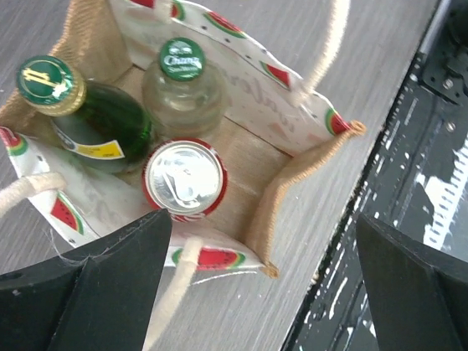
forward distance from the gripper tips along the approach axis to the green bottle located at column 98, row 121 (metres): 0.076
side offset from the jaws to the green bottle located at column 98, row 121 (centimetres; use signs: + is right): -10.5
